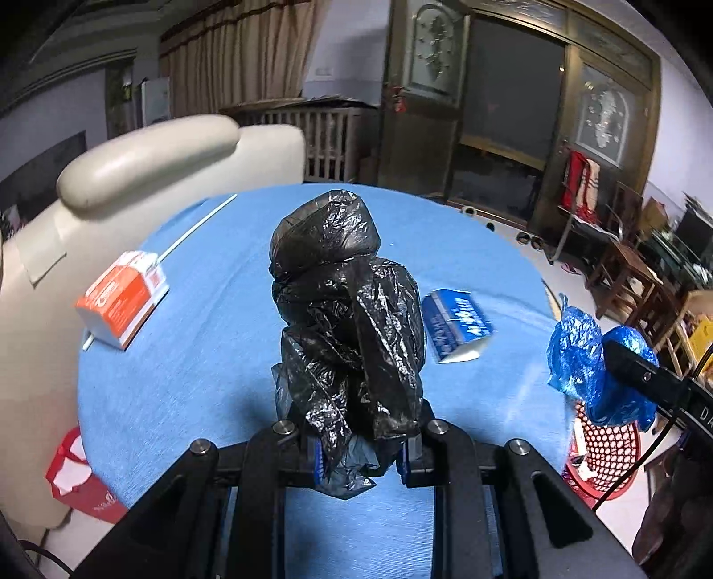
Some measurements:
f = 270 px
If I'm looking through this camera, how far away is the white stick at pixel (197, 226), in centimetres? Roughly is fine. 53
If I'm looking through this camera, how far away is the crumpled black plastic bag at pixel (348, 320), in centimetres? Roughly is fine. 9
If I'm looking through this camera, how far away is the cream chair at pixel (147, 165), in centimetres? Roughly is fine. 43
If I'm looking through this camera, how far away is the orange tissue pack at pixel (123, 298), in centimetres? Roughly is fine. 27
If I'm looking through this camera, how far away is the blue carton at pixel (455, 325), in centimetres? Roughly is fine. 30
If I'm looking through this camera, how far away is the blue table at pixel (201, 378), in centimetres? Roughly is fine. 26
